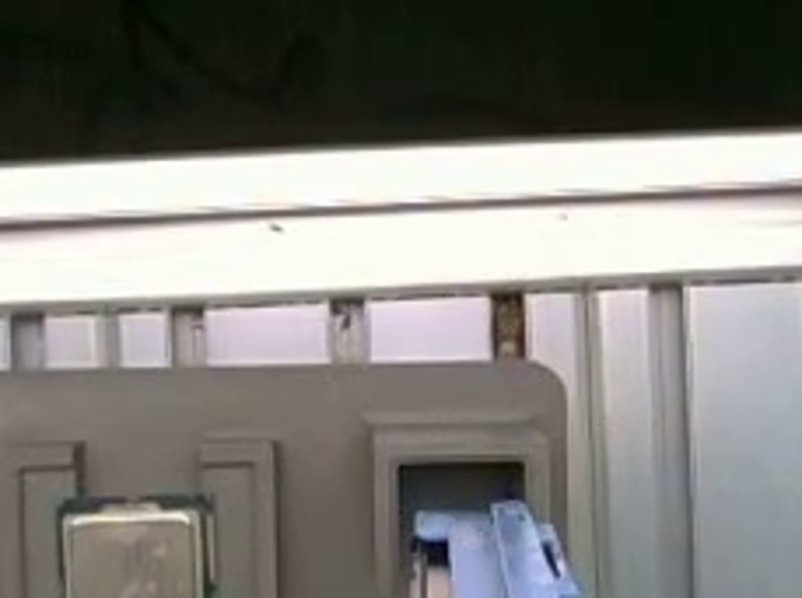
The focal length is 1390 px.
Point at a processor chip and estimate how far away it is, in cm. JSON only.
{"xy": [138, 575], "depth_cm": 32.5}
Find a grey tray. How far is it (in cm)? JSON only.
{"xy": [323, 417], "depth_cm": 33.8}
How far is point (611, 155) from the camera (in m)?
0.347
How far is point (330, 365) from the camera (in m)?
0.341
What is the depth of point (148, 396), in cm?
33.6
